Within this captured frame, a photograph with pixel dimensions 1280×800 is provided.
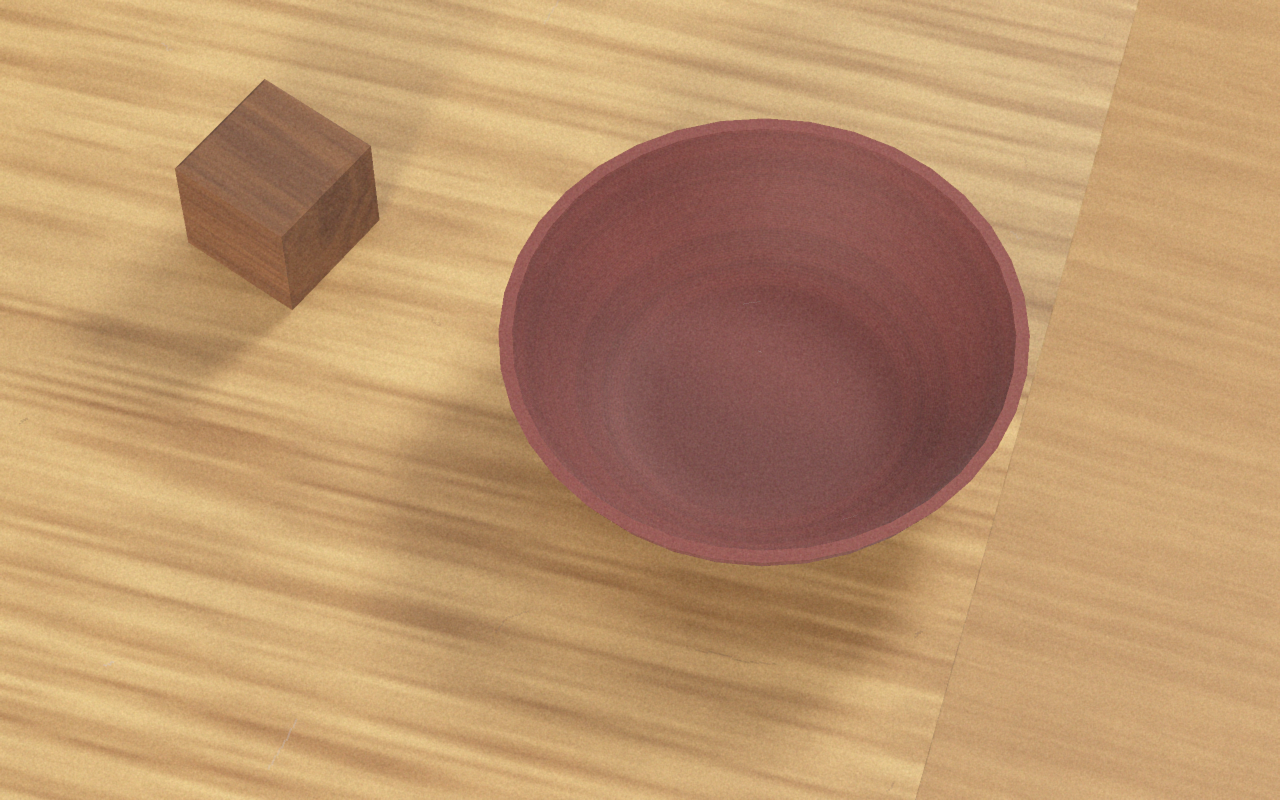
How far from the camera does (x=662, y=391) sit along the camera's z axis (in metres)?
0.98

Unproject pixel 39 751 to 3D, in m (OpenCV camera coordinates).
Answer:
(-0.130, 0.076, 0.938)

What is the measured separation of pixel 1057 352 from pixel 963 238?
96.2cm

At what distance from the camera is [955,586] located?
956 mm

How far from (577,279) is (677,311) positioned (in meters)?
0.03

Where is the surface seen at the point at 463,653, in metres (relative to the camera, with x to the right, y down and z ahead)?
(-0.039, 0.056, 0.949)

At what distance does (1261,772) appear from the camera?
1.81 meters

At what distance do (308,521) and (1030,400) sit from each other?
0.98m

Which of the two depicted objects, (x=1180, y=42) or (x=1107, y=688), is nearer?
(x=1107, y=688)

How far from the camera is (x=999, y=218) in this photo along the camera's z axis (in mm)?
1009

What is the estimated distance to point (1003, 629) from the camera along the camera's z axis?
1.85 metres

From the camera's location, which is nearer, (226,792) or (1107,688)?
(226,792)

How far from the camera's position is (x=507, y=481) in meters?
0.97

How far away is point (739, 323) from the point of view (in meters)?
0.99

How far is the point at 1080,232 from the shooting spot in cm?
196.2

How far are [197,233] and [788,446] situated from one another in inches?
5.79

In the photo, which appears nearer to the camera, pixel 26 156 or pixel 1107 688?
pixel 26 156
